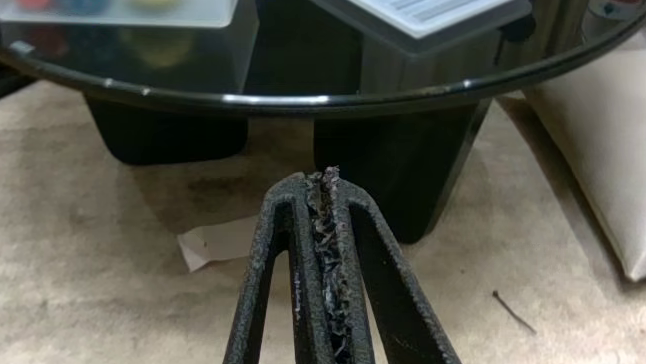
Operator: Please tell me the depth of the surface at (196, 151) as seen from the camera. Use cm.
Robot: 108.2 cm or so.
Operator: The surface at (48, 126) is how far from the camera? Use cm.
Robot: Somewhere near 114.9 cm.
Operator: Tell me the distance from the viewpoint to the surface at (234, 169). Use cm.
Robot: Close to 108.2 cm.
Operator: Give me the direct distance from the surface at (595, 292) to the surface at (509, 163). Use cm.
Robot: Around 27.6 cm, point to point.
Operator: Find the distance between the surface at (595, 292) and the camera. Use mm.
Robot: I'd say 922 mm.
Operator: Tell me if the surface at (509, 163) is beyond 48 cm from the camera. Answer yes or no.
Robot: Yes
